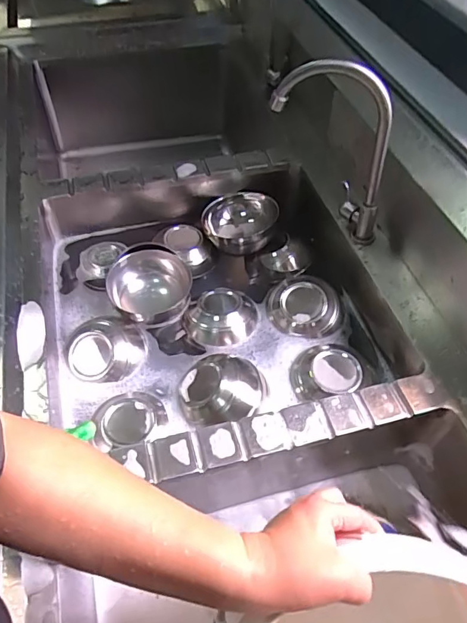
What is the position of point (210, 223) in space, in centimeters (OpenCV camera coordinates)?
(-4.4, -17.1, 92.2)

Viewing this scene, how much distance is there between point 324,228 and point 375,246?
0.138 metres

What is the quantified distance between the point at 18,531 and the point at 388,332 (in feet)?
2.067

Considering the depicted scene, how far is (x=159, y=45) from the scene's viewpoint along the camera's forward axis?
131.2 cm

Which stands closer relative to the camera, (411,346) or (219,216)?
(411,346)

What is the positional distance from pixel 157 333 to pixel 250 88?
679mm

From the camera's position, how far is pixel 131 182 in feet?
2.919

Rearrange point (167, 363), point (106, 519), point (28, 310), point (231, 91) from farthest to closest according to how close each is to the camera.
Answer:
point (231, 91), point (167, 363), point (28, 310), point (106, 519)

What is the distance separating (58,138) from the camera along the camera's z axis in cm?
138.3

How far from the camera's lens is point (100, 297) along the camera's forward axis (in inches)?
33.75

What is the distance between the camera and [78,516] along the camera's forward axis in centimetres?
29.4

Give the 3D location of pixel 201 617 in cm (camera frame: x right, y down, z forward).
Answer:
(-4.3, 41.0, 62.5)

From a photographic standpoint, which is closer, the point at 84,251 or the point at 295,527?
the point at 295,527

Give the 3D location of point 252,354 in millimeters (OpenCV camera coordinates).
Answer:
(31, 71, 780)

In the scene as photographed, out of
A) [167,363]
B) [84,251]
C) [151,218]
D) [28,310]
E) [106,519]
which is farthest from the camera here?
[151,218]

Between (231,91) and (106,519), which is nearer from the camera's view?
(106,519)

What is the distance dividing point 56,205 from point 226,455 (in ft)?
2.120

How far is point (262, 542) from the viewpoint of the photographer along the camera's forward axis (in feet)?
1.035

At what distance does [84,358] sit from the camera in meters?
0.830

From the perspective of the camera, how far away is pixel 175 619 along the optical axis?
62.4cm

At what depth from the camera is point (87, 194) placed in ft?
3.026

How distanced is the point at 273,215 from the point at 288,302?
0.728 feet

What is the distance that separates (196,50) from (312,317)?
0.936m
